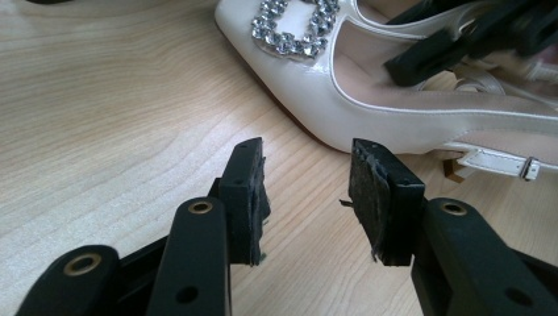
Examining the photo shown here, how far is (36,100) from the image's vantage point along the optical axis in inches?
5.04

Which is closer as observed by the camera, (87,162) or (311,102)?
(87,162)

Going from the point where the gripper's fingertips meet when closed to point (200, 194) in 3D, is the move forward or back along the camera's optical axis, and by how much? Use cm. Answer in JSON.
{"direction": "forward", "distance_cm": 2.9}

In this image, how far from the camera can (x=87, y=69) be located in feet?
0.468

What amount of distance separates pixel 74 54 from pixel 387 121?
16.6 centimetres

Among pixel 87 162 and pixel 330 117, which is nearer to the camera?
pixel 87 162

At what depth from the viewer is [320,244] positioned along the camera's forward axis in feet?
0.511

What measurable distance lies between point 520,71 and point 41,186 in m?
0.243

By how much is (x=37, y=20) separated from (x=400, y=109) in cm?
19.1

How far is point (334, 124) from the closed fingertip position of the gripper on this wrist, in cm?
6.0

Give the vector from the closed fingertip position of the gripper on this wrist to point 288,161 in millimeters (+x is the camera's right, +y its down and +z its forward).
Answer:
(-4, 0, 57)

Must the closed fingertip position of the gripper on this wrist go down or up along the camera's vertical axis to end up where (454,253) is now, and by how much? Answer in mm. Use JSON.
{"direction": "down", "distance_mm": 18}

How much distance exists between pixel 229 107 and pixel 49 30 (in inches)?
3.80

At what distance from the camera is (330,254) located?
156mm

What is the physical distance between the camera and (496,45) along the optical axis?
0.498 feet

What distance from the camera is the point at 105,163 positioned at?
0.129 metres

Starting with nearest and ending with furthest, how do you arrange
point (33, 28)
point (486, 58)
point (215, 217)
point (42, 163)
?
point (215, 217), point (42, 163), point (33, 28), point (486, 58)

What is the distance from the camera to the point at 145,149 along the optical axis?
0.139 m

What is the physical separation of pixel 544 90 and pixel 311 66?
13.3 centimetres

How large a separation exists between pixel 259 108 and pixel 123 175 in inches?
3.31

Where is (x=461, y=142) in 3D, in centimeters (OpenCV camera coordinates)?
(9.3, -0.8, 14.5)

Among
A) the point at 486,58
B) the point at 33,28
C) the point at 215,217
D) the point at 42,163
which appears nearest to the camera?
the point at 215,217

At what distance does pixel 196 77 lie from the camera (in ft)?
0.546

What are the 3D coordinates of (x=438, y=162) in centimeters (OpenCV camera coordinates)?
(12.5, 0.3, 22.2)

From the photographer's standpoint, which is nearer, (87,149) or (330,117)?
(87,149)

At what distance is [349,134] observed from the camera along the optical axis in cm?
16.5

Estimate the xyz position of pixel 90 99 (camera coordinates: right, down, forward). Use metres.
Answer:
(-0.092, -0.029, 0.138)
